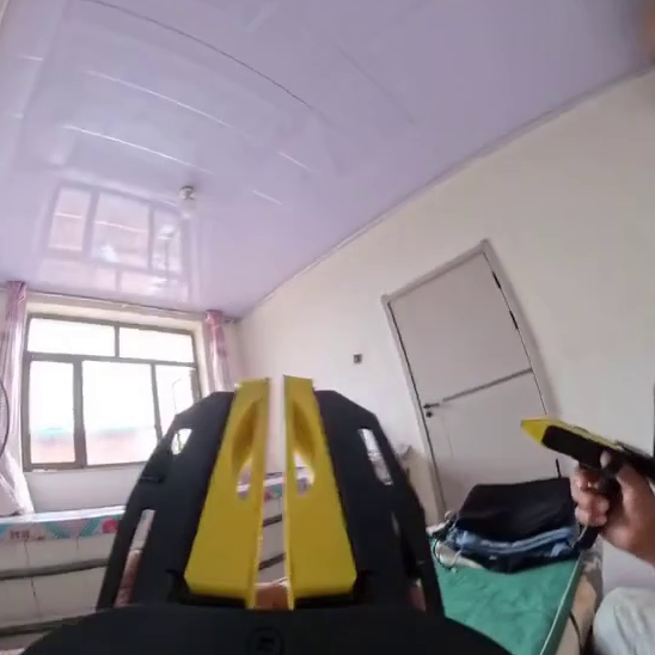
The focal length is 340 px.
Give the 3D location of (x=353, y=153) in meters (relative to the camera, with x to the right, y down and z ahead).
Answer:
(0.271, -1.602, 2.951)

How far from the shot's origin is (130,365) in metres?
3.836

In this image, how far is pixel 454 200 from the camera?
3.330m

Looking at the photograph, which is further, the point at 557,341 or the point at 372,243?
the point at 372,243

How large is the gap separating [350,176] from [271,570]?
11.097ft

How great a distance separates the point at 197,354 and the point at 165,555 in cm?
496.3

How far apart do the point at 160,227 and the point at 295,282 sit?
193.8 centimetres

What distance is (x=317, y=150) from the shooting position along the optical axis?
2839 millimetres

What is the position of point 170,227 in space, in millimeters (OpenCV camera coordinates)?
(-1569, -1080, 3186)

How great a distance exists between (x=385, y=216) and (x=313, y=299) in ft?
4.380

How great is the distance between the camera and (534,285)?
2.723m

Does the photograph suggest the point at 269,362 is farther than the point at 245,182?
Yes

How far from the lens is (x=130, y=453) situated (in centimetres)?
333.5

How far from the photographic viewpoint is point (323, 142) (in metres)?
2.786

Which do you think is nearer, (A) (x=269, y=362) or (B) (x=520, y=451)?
(B) (x=520, y=451)

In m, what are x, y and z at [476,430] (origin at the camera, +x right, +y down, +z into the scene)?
(1.368, 0.874, 2.815)

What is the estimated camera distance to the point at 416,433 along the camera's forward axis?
314.6 centimetres

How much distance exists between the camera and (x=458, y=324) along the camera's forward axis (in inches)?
123.06

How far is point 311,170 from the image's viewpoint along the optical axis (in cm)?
304.1

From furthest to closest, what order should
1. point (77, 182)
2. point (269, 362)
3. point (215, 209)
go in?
1. point (269, 362)
2. point (215, 209)
3. point (77, 182)

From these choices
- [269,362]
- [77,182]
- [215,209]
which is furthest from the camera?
[269,362]

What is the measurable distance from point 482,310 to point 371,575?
3284mm

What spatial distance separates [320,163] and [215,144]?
958mm
